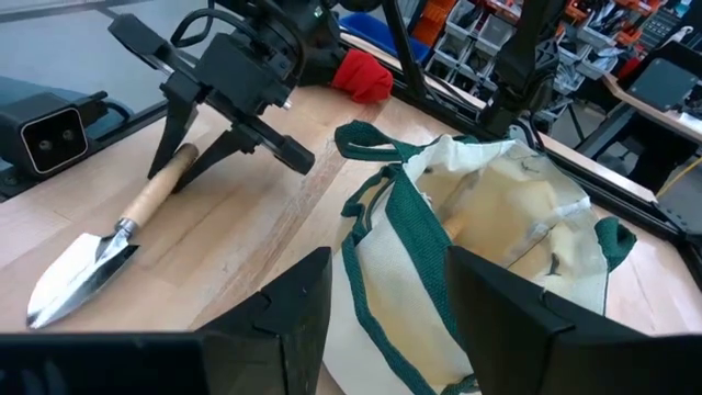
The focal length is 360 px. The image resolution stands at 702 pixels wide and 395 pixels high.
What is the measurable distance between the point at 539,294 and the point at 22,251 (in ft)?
0.99

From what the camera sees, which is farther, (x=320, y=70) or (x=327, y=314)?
(x=320, y=70)

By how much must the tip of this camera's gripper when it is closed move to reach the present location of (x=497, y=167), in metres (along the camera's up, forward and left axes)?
(0.041, 0.147, -0.095)

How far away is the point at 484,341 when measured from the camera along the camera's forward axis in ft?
0.26

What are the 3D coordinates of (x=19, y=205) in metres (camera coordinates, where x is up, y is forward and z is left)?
(-0.005, 0.252, 0.239)

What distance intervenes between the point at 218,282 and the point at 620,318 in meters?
0.44

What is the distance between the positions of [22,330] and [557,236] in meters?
0.33

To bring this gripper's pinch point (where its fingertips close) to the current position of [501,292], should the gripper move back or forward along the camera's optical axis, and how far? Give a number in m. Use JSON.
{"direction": "back", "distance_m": 0.036}

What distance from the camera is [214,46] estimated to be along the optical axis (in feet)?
0.84

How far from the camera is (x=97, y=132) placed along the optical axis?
12.67 inches

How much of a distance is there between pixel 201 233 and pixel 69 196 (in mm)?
100

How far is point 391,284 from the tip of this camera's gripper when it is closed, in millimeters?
77

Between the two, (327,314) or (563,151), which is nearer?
(327,314)

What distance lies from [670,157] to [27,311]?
8.903ft

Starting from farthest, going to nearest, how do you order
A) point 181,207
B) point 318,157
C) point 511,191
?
point 318,157, point 181,207, point 511,191

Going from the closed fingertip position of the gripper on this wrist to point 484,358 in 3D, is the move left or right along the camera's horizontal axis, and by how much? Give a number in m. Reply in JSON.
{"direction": "right", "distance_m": 0.020}

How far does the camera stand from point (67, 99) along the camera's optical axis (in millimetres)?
291

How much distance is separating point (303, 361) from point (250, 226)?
0.826ft

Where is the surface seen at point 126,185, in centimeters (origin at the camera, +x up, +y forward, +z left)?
(1.1, 29.5, 18.9)

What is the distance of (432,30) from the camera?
224.2 centimetres

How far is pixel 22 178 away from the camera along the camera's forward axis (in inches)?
10.41

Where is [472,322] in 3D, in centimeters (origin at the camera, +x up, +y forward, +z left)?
(-3.0, 8.6, -2.9)

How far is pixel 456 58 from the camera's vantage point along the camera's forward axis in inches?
80.24

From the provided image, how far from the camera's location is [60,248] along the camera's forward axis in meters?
0.24

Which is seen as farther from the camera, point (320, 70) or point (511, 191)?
point (320, 70)

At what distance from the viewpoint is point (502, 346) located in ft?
0.24

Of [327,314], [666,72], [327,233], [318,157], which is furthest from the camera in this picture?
[666,72]
